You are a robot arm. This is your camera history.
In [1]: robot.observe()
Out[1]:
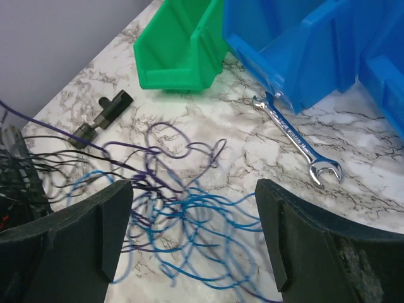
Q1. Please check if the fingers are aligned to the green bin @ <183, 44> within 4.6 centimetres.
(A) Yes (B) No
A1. (B)

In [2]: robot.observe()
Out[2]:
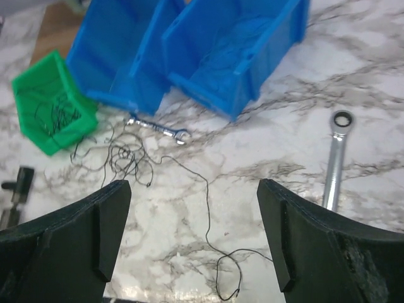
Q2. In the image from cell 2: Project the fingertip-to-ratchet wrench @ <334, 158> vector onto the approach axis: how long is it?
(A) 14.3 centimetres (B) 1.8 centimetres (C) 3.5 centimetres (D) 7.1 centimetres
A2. (A)

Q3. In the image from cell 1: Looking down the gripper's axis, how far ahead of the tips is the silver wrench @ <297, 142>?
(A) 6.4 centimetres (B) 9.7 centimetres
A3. (B)

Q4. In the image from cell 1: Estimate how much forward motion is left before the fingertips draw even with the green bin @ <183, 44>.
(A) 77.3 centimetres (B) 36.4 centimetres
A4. (B)

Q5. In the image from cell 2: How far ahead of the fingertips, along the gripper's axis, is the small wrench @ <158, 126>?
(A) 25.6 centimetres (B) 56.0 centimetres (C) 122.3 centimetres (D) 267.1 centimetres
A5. (A)

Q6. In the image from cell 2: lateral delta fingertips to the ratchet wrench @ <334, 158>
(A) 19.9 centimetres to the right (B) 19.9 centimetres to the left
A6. (A)

